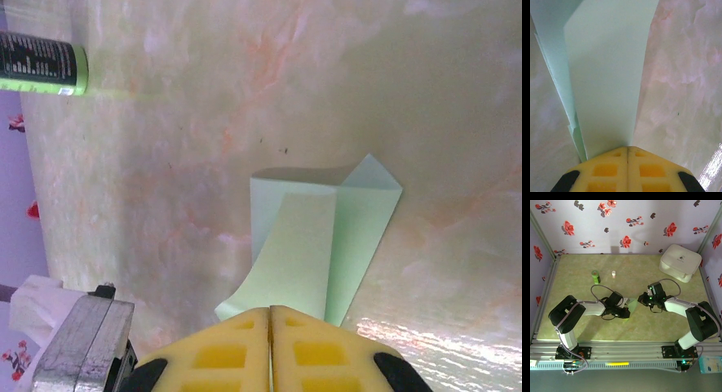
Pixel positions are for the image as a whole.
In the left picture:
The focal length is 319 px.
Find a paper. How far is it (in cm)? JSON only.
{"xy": [326, 237], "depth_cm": 13.7}
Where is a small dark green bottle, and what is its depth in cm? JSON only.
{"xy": [41, 61], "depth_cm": 28.4}
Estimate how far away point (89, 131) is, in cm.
33.2
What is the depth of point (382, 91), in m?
0.115
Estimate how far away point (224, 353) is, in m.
0.072
